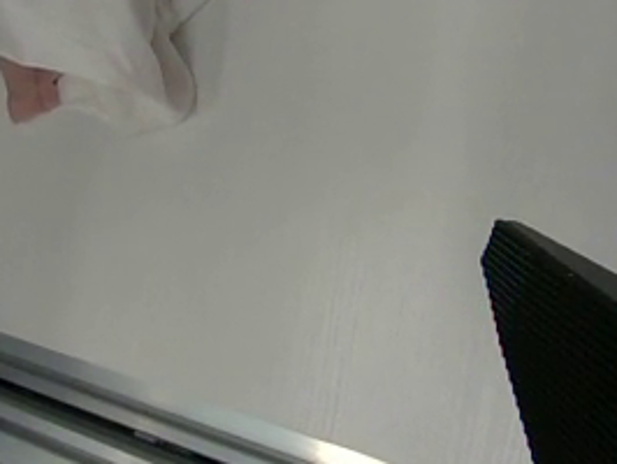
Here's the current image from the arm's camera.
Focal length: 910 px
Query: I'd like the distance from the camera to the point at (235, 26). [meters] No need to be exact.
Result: ~0.55 m
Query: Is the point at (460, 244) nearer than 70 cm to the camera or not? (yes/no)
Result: Yes
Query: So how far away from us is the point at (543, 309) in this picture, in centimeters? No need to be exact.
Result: ~13 cm
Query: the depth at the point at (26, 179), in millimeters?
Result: ~612 mm
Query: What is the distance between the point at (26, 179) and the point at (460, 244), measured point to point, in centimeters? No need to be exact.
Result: ~30 cm
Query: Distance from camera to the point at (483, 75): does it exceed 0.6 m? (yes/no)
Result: No
